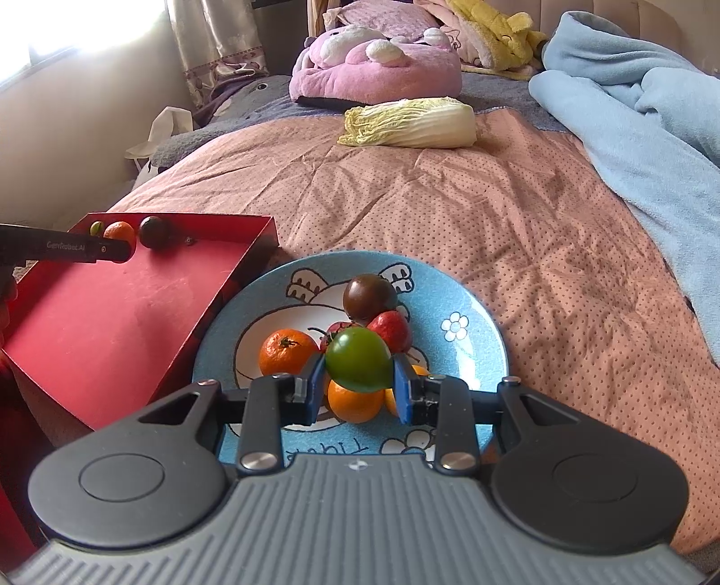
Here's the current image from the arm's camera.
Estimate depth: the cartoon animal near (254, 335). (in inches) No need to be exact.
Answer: Approximately 10 in
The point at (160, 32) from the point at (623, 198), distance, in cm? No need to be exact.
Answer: Approximately 180 cm
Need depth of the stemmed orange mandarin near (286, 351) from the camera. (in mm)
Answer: Approximately 204 mm
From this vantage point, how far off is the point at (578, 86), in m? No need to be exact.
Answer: Approximately 0.42 m
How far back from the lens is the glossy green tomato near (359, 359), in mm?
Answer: Approximately 131 mm
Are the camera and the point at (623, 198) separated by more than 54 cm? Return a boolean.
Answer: False
